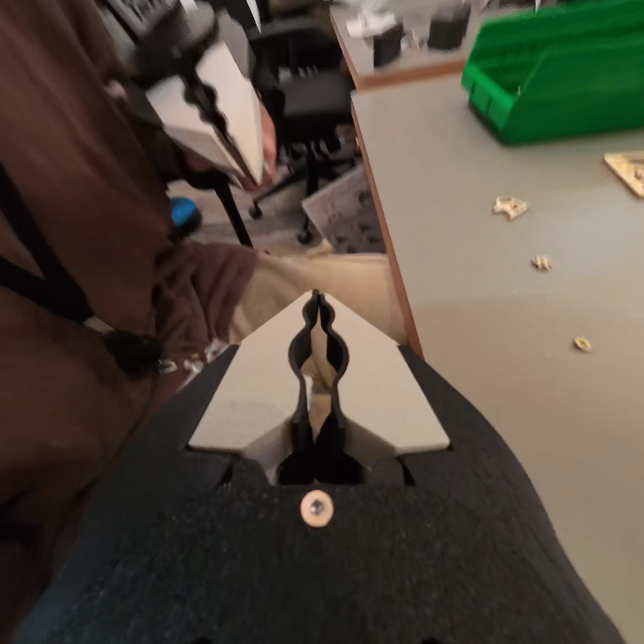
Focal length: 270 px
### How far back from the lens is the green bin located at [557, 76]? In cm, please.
Approximately 31.9 cm.

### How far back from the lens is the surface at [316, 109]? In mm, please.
Roughly 984 mm from the viewpoint.

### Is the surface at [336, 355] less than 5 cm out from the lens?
No.

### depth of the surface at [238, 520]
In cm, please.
4.8 cm or so.

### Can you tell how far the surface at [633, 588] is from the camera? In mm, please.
133 mm, roughly.

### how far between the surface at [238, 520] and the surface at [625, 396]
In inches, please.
approx 10.2 in

